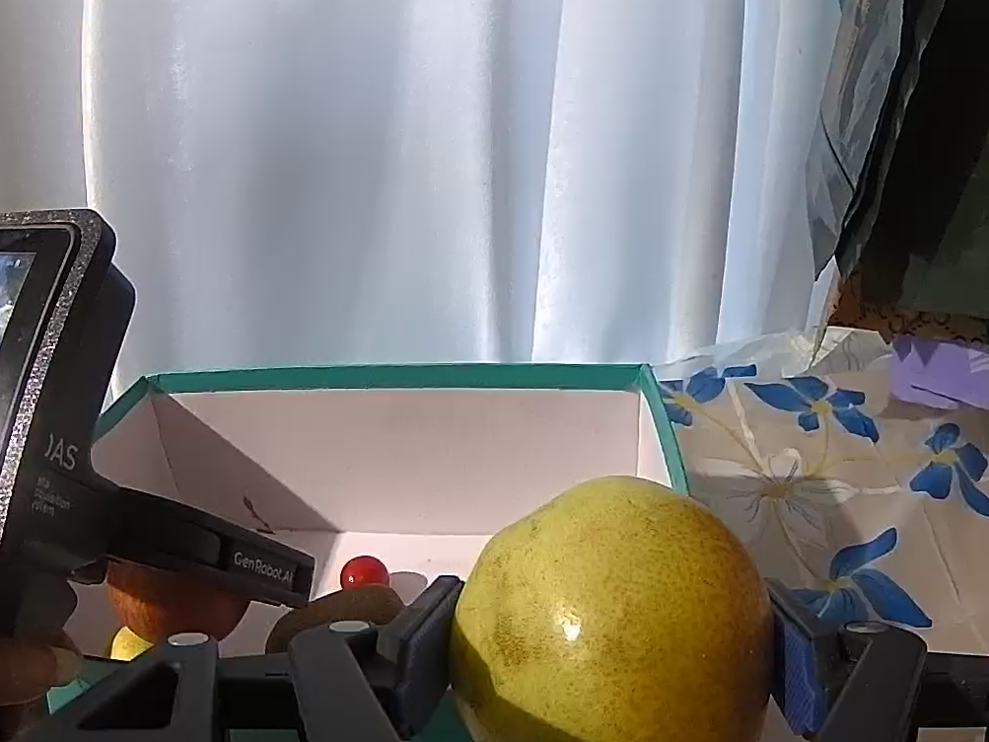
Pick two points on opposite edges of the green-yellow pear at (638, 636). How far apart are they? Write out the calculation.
True size ≈ 5.0 cm
Edge pixels: (452, 636), (772, 636)
Size in the image = 772 - 452 = 320 px
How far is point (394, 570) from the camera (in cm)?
38.6
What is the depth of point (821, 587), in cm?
38.0
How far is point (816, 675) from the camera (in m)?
0.095
